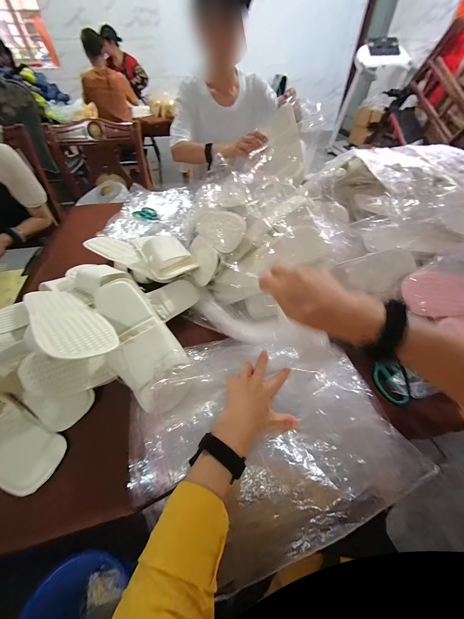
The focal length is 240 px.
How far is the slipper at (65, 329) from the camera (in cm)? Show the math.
Opposite edges: (28, 325), (111, 325)
True size across the line of sight ≈ 15.1 cm
Size in pixels = 111 - 28 = 83 px
Depth = focal length * true size / size in pixels = 240 * 15.1 / 83 = 43.7 cm
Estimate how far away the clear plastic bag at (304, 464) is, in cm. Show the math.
Opposite edges: (139, 506), (334, 348)
True size across the line of sight ≈ 41.3 cm
Size in pixels = sqrt((334 - 139)^2 + (506 - 348)^2) = 251 px
Depth = focal length * true size / size in pixels = 240 * 41.3 / 251 = 39.5 cm
